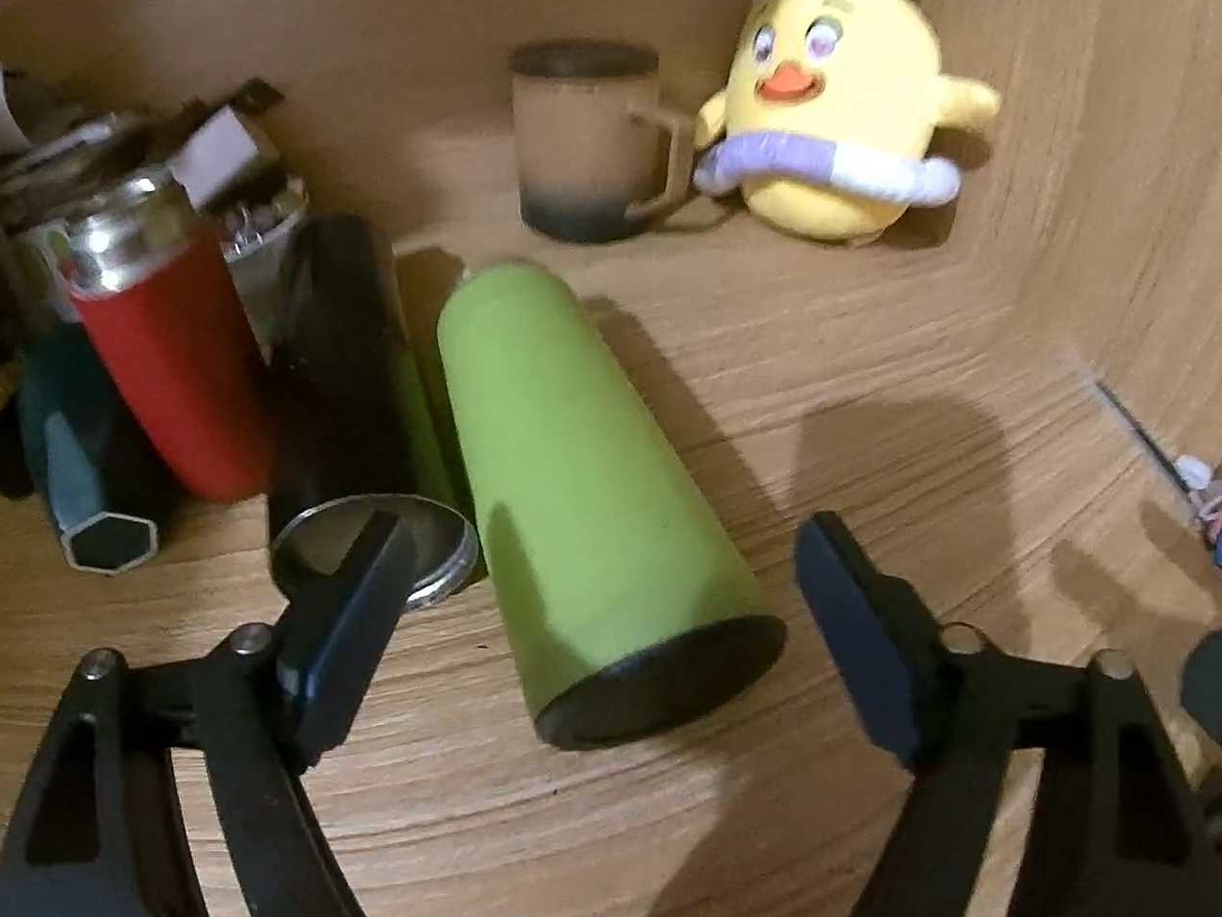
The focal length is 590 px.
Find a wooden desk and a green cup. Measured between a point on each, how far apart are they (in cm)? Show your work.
Wooden desk: pixel (894, 418), depth ≈ 23.8 cm
Green cup: pixel (598, 504), depth ≈ 13.5 cm
Difference across the image ≈ 13.1 cm
Depth difference = 23.8 − 13.5 = 10.3 cm
Total distance = √(difference across the image² + depth difference²) = √(13.1² + 10.3²) = 16.7 cm
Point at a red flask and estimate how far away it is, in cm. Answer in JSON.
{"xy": [167, 360], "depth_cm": 15.4}
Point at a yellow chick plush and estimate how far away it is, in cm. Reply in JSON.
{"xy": [827, 131], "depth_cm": 28.6}
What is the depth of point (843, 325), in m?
0.289
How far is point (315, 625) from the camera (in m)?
0.074
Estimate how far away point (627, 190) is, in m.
0.328
